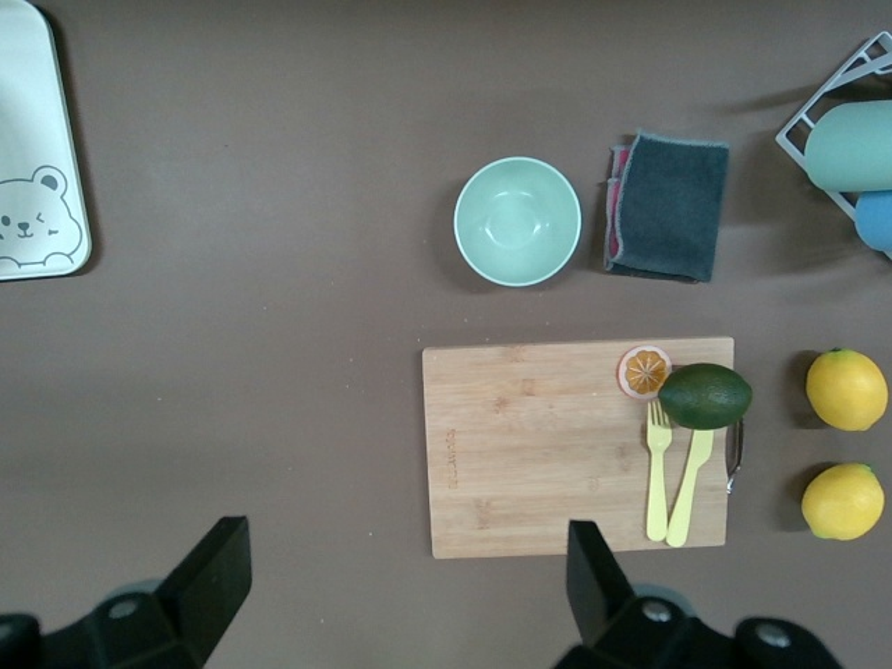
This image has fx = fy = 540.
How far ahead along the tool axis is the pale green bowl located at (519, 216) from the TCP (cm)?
It's 40.0 centimetres.
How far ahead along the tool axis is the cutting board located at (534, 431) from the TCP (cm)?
It's 40.8 centimetres.
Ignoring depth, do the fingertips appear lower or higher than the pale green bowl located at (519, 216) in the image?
In the image, the fingertips appear lower than the pale green bowl located at (519, 216).
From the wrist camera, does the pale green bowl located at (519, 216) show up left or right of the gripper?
Looks like right.
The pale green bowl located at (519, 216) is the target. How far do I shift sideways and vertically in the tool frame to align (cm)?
It's 8.5 centimetres to the right and 13.6 centimetres up.
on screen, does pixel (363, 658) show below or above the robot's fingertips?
In the frame, pixel (363, 658) is below the robot's fingertips.
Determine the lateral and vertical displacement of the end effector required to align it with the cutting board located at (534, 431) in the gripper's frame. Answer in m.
Aligning the claw with the cutting board located at (534, 431) in the end effector's frame takes 0.106 metres to the right and 0.090 metres down.
